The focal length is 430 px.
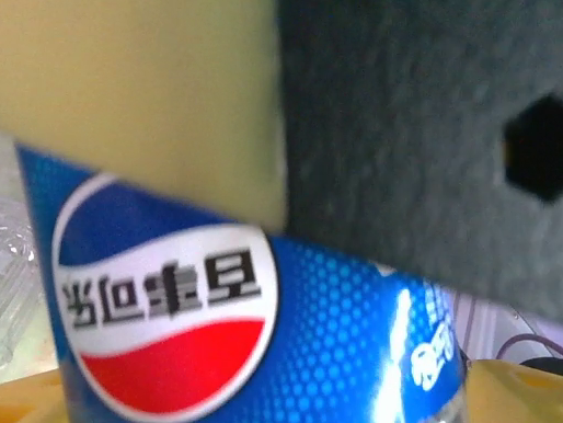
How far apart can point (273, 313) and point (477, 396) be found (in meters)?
0.058

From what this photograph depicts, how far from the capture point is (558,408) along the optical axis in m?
0.070

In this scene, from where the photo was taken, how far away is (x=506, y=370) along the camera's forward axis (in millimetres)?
84

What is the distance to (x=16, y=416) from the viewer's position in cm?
7.0

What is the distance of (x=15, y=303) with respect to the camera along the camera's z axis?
239 mm

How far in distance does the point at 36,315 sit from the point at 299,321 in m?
0.239

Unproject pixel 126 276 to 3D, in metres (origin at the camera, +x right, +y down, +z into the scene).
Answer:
(-0.019, 0.008, 0.053)

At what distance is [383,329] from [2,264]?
0.836ft

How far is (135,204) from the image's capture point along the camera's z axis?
5.1 cm

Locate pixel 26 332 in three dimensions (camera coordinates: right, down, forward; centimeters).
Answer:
(-13.9, 6.6, 23.6)

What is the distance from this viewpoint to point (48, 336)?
0.241 meters

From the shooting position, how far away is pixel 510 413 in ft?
0.247

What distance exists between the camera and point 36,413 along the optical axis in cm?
7.0

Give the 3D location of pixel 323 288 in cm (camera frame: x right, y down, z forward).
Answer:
(0.5, 0.9, 5.2)

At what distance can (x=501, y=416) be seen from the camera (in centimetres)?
7.8
